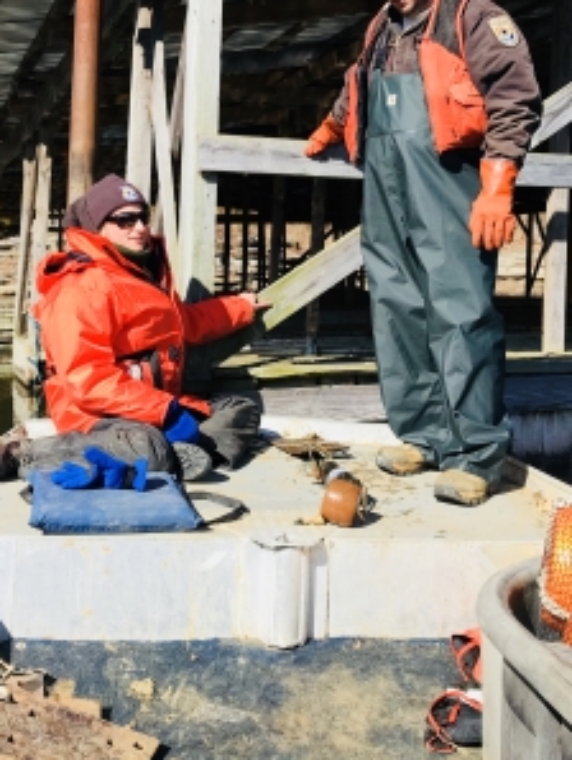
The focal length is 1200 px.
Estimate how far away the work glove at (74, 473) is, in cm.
368.4
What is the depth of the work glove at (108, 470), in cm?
376.7
